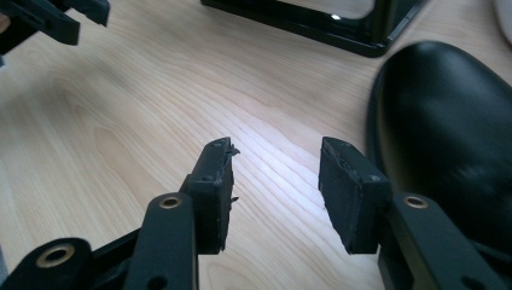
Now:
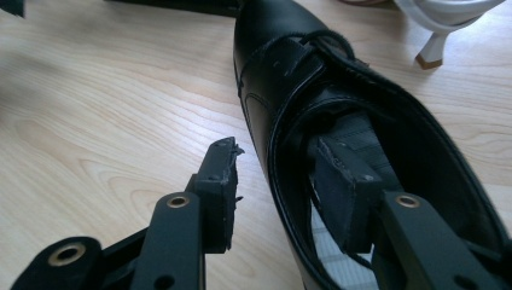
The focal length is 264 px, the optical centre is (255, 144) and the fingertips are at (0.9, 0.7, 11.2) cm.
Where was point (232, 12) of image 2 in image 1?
[357, 48]
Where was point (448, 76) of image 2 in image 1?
out of view
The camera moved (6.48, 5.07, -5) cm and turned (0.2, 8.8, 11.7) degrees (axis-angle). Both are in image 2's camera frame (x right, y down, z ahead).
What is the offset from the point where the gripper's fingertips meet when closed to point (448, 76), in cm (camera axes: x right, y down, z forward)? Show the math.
Same point in image 1: out of view, so can't triangulate
Estimated depth ~ 21.2 cm
Right of the camera ~ 15.7 cm
Down from the camera ~ -5.5 cm
Offset = (right, down, depth) - fingertips = (15.7, -5.5, 21.2) - (0.9, 0.7, 11.2) = (14.8, -6.2, 10.0) cm
Between the fingers? no
